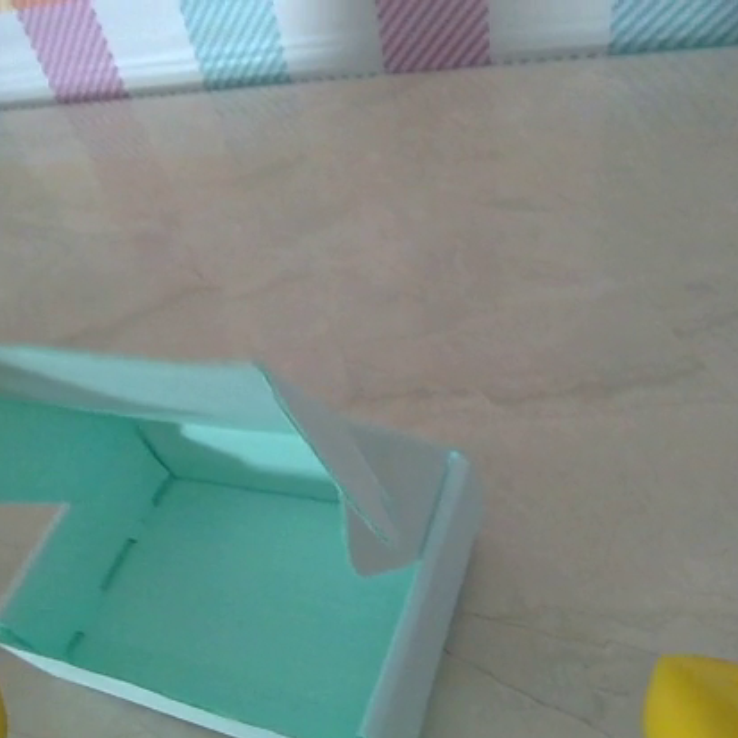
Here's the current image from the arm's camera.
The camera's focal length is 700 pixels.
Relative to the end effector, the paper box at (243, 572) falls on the left.
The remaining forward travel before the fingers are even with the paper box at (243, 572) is 6.5 in.
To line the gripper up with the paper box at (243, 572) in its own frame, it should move 1.2 in to the left and 4.2 in down.
